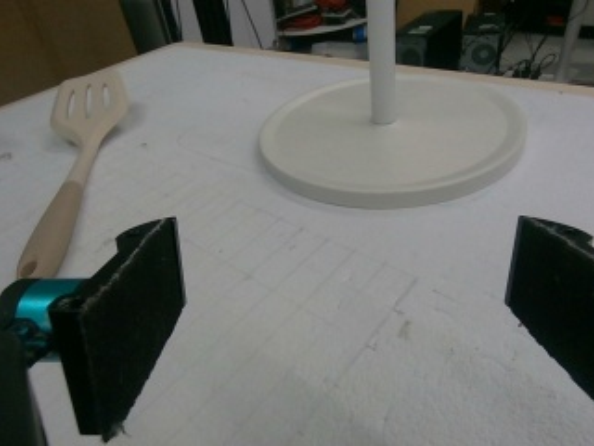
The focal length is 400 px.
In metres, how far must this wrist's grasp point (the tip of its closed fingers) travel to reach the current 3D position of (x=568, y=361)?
0.059

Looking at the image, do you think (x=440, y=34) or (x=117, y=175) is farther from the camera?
(x=440, y=34)

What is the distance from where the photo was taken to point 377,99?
310 mm

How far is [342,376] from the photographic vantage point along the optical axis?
171 millimetres

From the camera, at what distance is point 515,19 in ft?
7.329

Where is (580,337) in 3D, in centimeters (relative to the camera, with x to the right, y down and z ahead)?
(5.3, 2.1, 7.4)

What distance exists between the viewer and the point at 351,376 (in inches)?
6.72

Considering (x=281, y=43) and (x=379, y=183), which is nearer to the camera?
(x=379, y=183)

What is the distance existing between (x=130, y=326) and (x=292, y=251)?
6.51 inches

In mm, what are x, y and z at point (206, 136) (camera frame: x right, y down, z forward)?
(-84, -81, 379)

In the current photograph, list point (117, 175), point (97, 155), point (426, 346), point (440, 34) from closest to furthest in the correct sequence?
point (426, 346) → point (117, 175) → point (97, 155) → point (440, 34)

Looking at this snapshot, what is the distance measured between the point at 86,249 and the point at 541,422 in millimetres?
265

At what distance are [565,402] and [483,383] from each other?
0.094 ft

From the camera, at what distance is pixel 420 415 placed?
6.07 inches

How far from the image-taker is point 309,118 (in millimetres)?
352

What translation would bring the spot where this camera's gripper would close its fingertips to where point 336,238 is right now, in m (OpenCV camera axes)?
(0.013, 0.003, 0.128)

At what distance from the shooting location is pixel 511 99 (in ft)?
1.069

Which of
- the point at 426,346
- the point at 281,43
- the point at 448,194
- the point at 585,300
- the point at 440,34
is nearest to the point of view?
the point at 585,300

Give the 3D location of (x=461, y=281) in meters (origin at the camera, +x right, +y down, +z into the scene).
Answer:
(0.083, 0.030, 0.202)

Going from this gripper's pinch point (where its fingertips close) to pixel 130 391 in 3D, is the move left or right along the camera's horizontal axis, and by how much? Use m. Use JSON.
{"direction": "left", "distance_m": 0.041}

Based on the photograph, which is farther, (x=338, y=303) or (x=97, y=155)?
(x=97, y=155)

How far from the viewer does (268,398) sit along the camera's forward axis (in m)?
0.168

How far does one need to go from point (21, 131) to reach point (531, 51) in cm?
237.7

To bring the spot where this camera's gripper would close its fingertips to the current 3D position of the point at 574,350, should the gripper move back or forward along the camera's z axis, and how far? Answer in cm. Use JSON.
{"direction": "back", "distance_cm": 3.7}

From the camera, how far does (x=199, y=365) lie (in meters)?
0.186

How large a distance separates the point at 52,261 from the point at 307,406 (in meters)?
0.181

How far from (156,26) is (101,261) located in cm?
225.8
